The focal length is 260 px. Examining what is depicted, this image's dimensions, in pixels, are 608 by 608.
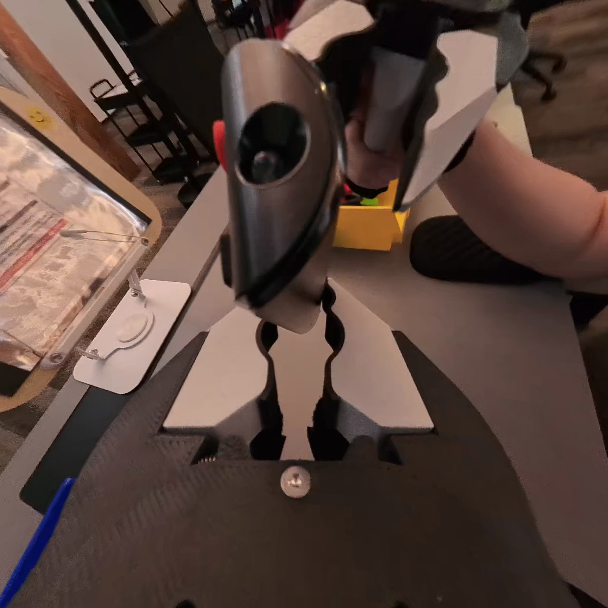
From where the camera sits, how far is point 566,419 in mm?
266

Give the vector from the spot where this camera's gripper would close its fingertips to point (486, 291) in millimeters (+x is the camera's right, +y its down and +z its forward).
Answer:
(259, -3, 208)

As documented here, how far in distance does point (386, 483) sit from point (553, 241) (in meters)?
0.370

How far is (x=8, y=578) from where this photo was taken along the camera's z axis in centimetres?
31.8

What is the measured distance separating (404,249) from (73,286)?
48.9 centimetres

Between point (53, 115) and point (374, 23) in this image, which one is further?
point (53, 115)

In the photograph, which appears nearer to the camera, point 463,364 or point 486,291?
point 463,364

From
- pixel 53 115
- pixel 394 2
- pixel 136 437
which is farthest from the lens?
pixel 53 115

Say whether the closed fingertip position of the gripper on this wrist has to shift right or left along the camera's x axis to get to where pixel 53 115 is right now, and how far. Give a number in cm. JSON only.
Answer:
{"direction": "left", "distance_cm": 32.9}

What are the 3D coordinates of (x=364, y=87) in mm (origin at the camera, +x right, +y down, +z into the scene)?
(36, -128, 151)

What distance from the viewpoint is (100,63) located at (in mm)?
3752

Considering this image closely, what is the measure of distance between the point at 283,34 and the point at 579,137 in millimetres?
3839

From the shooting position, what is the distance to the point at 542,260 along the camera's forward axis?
12.20 inches

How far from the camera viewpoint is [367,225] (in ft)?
1.296

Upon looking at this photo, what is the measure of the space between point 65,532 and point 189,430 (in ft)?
0.082

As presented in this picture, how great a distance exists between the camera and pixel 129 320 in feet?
1.621

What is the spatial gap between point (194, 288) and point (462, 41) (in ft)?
1.660

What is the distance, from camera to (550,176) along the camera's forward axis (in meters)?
0.263

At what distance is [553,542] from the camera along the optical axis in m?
0.225

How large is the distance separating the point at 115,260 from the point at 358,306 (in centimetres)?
40.0

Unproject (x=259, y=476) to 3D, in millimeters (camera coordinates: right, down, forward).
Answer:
(-9, 34, 51)

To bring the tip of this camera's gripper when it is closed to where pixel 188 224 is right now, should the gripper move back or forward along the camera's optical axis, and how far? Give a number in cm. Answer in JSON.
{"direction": "forward", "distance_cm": 49.2}

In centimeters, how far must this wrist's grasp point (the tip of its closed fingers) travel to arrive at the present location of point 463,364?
27.5

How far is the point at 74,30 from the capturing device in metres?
3.471

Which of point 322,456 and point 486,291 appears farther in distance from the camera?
point 486,291

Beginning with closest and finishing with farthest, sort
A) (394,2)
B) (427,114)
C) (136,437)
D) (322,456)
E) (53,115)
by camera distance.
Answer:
(136,437) < (427,114) < (394,2) < (322,456) < (53,115)

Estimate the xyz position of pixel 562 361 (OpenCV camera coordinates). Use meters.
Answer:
(0.299, 0.066, 0.295)
